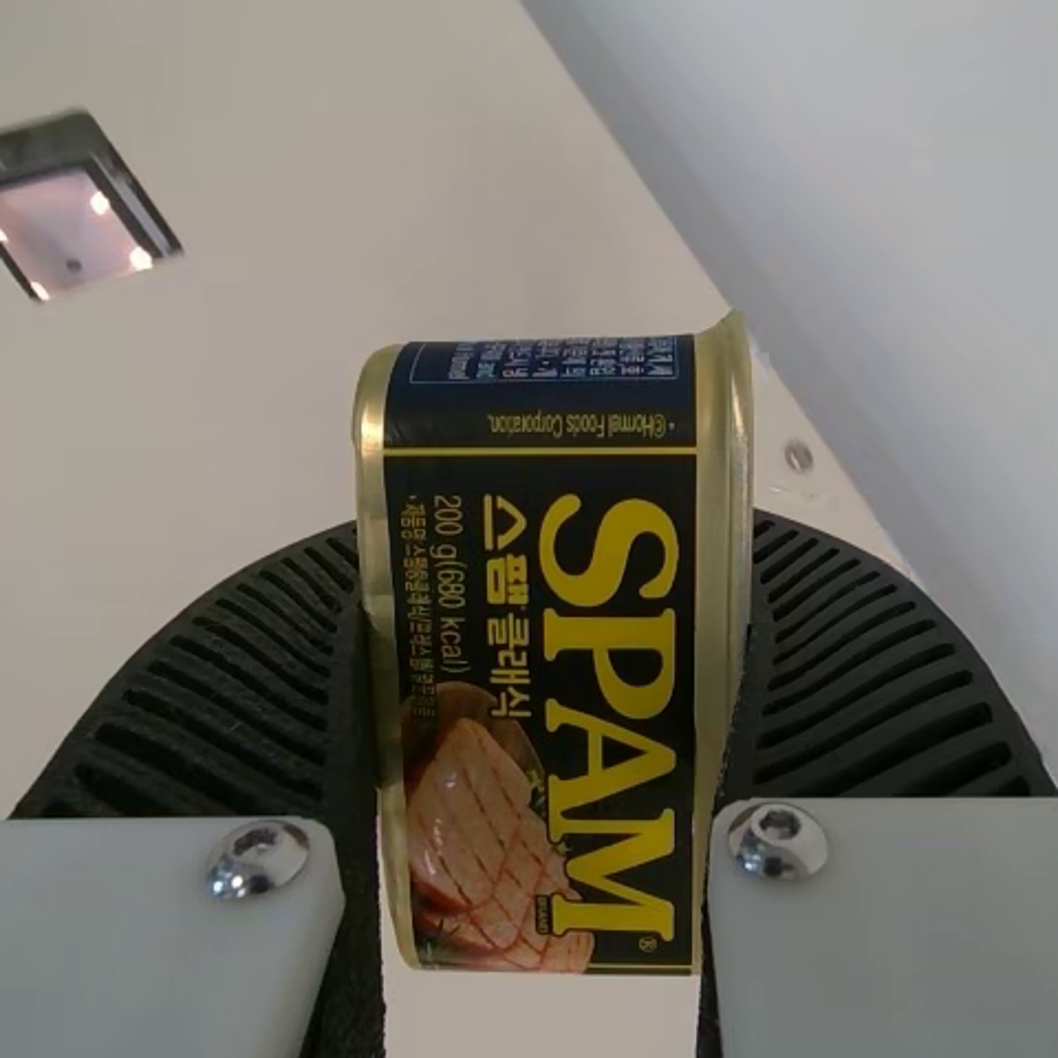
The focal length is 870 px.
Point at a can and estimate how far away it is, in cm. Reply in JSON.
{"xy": [556, 483], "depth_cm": 9.5}
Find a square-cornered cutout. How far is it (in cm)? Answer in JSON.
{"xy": [47, 188], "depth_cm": 29.5}
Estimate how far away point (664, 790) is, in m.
0.10
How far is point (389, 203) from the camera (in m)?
0.35
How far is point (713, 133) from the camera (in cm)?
41.5
